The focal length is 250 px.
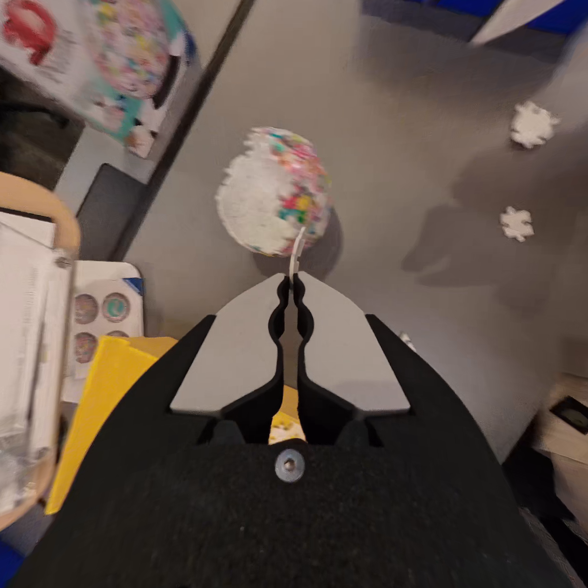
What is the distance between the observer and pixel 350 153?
1.077 ft

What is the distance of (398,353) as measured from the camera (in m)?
0.079

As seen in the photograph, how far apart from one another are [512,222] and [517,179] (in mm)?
53

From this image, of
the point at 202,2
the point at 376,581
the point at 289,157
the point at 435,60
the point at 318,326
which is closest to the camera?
the point at 376,581

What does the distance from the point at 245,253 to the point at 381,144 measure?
23.0 cm

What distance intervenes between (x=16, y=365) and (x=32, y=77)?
0.283 meters

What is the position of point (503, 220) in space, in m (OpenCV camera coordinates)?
(0.249, -0.088, 0.293)

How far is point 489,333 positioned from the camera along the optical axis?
29.4 centimetres

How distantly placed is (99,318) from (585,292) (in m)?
0.632

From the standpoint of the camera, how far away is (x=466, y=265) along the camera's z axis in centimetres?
30.1

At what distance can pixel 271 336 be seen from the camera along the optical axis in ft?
0.280

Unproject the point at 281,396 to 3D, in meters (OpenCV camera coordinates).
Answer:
(-0.004, 0.031, 0.074)

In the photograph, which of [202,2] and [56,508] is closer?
[56,508]

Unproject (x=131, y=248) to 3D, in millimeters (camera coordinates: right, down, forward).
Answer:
(-251, -71, 381)

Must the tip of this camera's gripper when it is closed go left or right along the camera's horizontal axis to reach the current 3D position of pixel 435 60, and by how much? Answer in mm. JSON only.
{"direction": "right", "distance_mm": 181}

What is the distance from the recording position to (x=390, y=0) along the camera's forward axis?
1.064ft

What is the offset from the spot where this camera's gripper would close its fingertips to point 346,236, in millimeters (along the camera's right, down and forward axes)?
(70, -66, 183)

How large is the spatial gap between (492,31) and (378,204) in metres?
0.218

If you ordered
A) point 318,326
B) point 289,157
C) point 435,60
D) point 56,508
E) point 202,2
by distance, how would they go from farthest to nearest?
point 202,2
point 435,60
point 56,508
point 289,157
point 318,326

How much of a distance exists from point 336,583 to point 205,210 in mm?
390

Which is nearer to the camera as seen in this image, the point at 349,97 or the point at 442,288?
the point at 442,288

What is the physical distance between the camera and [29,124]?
4.179ft

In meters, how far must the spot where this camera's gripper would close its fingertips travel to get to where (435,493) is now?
0.112

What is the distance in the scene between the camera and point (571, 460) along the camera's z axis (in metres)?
0.269

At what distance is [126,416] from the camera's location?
6.1 cm

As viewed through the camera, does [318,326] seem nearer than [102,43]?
Yes

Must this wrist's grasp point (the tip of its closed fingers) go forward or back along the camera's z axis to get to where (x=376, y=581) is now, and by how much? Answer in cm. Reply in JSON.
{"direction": "back", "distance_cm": 10.7}
